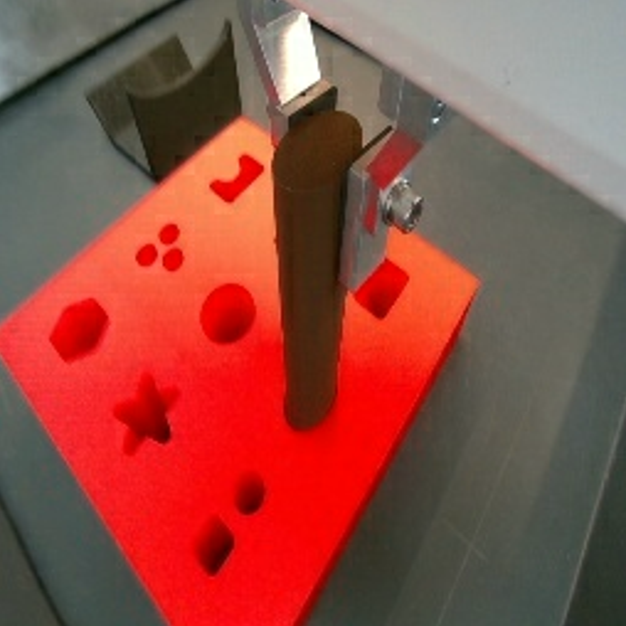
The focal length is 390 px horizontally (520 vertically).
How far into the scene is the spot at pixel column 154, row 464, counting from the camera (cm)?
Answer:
20.5 centimetres
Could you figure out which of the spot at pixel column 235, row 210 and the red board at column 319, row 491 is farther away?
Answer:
The spot at pixel column 235, row 210
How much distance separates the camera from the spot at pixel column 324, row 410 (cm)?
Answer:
20.6 centimetres
